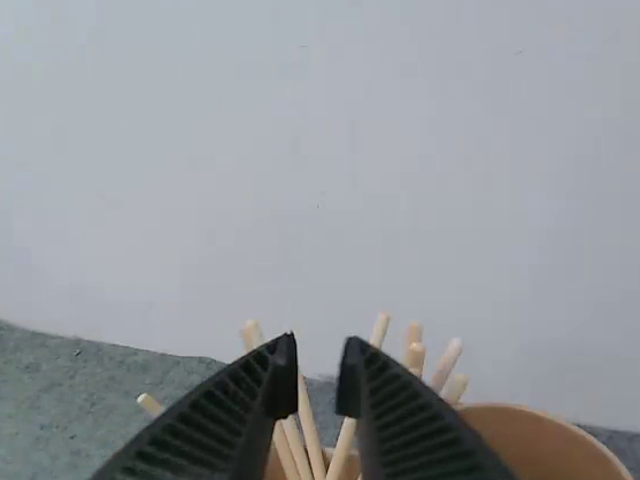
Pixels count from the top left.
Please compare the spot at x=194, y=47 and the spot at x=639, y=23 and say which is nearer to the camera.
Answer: spot at x=639, y=23
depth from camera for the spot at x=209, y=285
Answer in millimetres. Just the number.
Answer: 504
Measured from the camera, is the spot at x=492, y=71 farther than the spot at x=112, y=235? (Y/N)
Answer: N
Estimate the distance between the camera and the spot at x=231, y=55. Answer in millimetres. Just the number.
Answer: 388
